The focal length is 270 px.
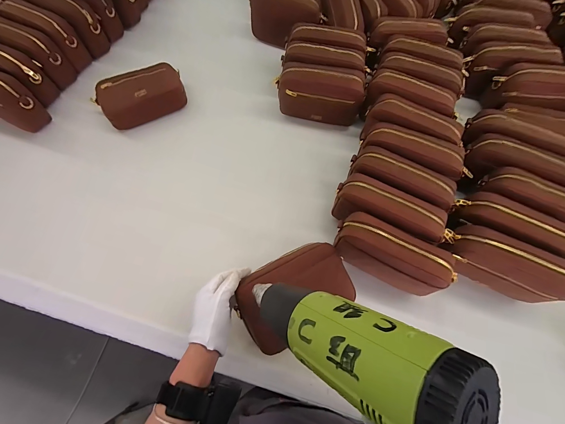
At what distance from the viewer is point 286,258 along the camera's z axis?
0.462 metres

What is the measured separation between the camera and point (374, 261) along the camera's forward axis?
469mm

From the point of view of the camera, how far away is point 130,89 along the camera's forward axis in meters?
0.617

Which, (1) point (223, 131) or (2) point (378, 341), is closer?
(2) point (378, 341)

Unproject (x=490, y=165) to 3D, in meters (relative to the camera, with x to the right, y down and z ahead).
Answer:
(0.412, -0.093, 0.533)

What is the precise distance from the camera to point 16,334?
4.097 ft

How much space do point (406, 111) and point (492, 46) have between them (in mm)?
307

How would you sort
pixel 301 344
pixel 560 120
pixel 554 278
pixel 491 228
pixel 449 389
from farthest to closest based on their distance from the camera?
pixel 560 120, pixel 491 228, pixel 554 278, pixel 301 344, pixel 449 389

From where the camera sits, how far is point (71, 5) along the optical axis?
654 mm

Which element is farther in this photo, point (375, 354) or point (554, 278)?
point (554, 278)

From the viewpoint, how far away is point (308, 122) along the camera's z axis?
705 millimetres

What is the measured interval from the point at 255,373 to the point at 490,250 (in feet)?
1.485

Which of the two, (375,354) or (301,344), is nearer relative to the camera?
(375,354)

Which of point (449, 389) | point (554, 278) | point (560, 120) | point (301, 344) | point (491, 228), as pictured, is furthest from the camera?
point (560, 120)

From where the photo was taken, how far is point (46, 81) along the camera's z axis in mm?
630

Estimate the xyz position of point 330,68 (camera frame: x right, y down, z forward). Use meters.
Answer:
(0.103, -0.308, 0.580)

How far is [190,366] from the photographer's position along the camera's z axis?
353mm

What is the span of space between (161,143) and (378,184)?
515 millimetres

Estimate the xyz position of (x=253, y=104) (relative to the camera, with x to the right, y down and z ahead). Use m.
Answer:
(-0.079, -0.292, 0.736)

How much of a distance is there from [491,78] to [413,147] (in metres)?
0.329

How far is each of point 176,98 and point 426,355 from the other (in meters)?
0.708

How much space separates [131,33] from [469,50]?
0.920 m

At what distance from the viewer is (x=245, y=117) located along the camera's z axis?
71.8 cm
